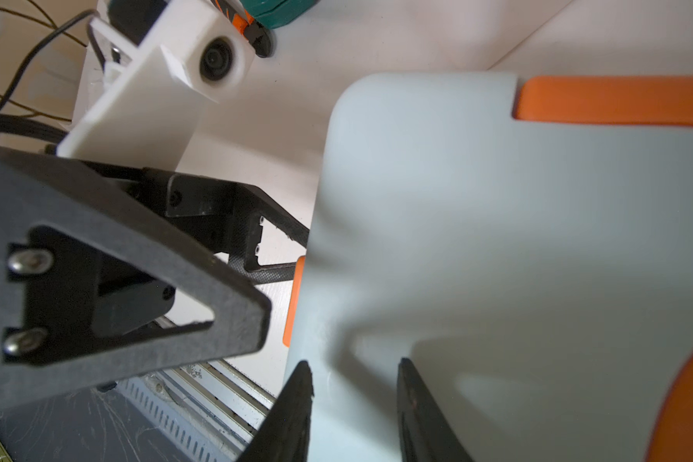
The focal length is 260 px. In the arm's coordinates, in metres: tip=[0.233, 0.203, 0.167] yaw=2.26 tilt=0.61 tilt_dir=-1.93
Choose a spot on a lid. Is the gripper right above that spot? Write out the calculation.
Lid: pixel (495, 241)
Where the gripper would land: (359, 364)
Offset right in the picture: about 0.049 m
Offset up in the picture: about 0.047 m
Picture right, in the arm's axes = (cos(yaw), sin(yaw)) = (cos(2.26), sin(2.26)) = (-0.636, 0.772)
Picture up, in the arm's axes = (-sin(yaw), cos(yaw)) = (-0.772, -0.636)
Move = offset right * picture right + offset up * picture up = 0.049 * (-0.636, 0.772) + 0.047 * (-0.772, -0.636) = (-0.067, 0.008) m
Target = tip + move = (0.233, 0.203) + (-0.067, 0.008) = (0.166, 0.211) m
Distance to move = sqrt((-0.067)^2 + 0.008^2) = 0.067 m
Lined up (within 0.02 m)? 0.067 >= 0.02, so no
